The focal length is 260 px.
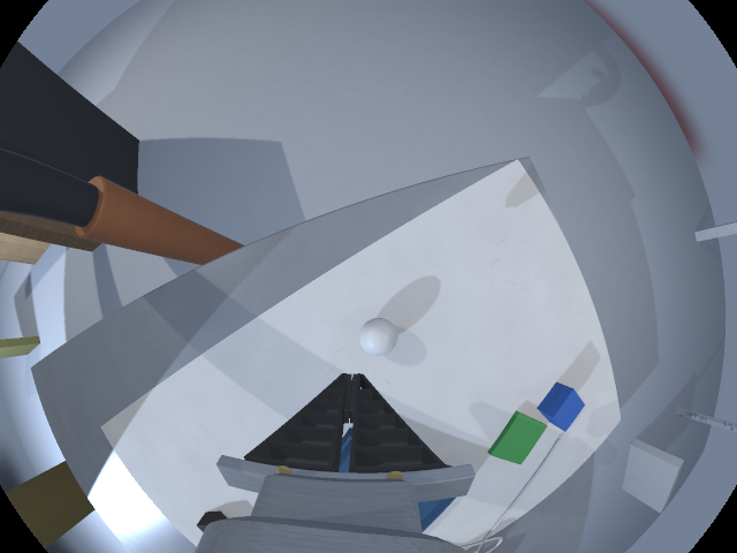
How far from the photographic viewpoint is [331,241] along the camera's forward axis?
9.20 inches

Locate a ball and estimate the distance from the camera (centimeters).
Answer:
[378,336], 19.8 centimeters

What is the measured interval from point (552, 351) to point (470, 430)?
0.125m

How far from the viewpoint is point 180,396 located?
0.214 m

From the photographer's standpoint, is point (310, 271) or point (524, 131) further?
point (524, 131)

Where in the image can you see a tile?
(517,438)

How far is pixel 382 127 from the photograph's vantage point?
0.886 meters

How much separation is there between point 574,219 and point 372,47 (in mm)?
1223

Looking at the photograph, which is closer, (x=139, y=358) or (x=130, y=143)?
(x=139, y=358)

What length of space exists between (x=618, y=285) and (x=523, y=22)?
74.85 inches

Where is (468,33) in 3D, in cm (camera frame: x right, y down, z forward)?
(56.5, -137.6, 96.6)

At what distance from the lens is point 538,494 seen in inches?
8.72

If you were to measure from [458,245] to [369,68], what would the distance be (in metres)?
1.115

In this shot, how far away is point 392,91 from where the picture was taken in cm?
90.2

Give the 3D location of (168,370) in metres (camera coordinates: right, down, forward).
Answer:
(-0.218, 0.102, 0.216)

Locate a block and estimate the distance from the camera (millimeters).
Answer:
[561, 406], 201 millimeters

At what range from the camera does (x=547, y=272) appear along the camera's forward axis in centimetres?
24.1

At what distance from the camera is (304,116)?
87.7cm

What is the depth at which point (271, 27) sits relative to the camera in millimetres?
917

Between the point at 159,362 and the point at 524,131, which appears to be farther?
the point at 524,131
